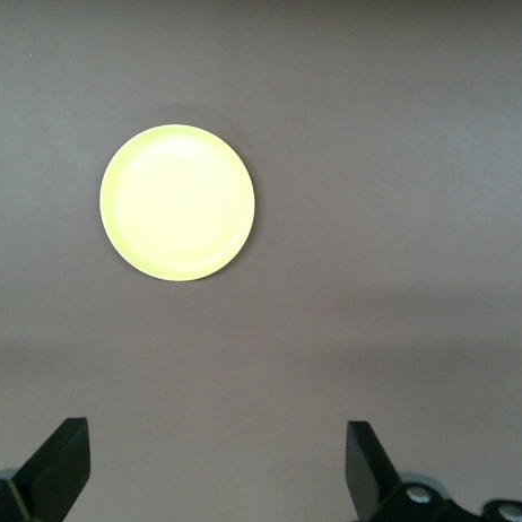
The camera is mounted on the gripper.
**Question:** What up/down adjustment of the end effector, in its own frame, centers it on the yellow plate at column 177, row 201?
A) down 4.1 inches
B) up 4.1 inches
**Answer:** B

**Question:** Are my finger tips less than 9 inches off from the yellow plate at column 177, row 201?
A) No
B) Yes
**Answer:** A

